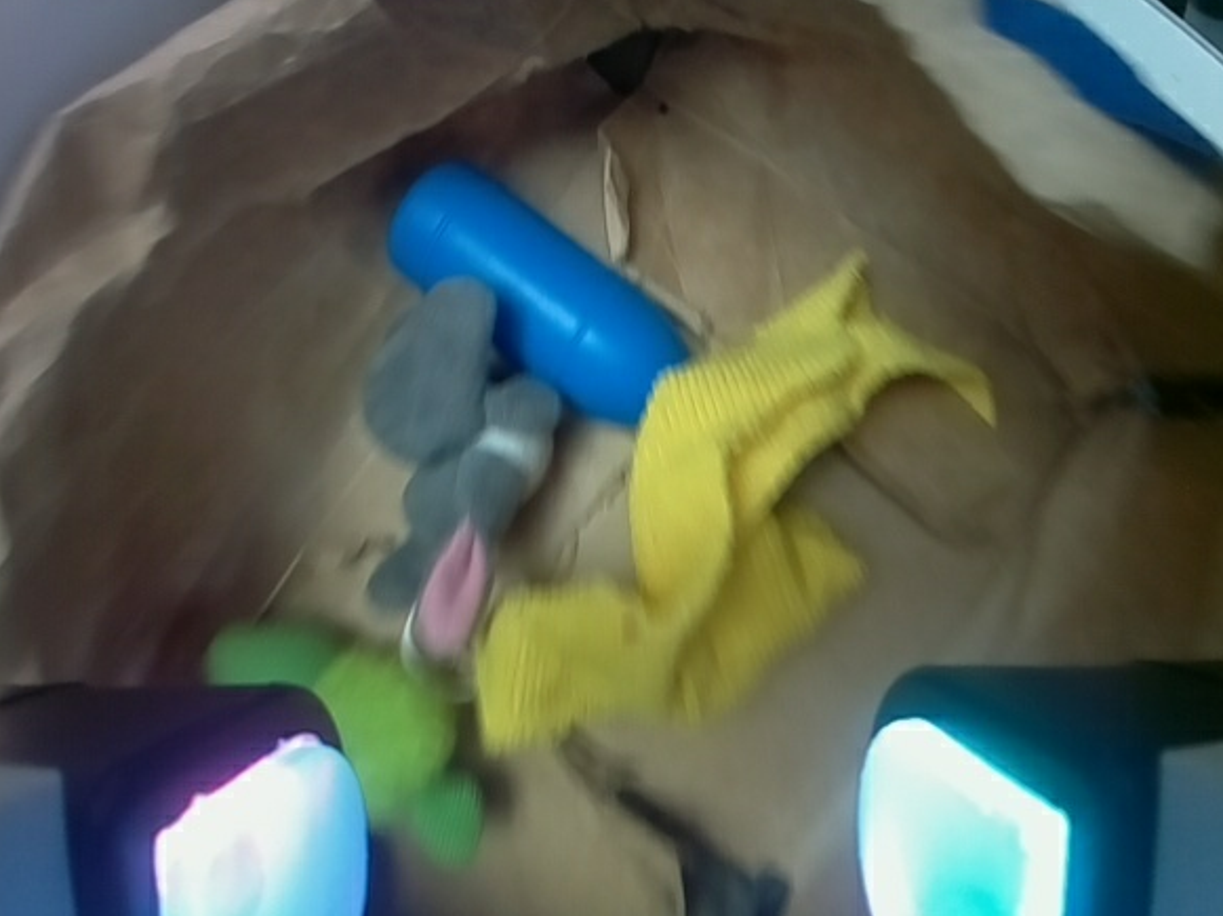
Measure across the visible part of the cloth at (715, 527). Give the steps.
Physical span ≈ 12.9 cm
Opposite edges: (500, 750), (902, 334)
Span in the image = √((902 − 500)² + (750 − 334)²) = 578 px
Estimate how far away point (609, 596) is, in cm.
12.5
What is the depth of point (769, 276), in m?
0.183
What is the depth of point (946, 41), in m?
0.082
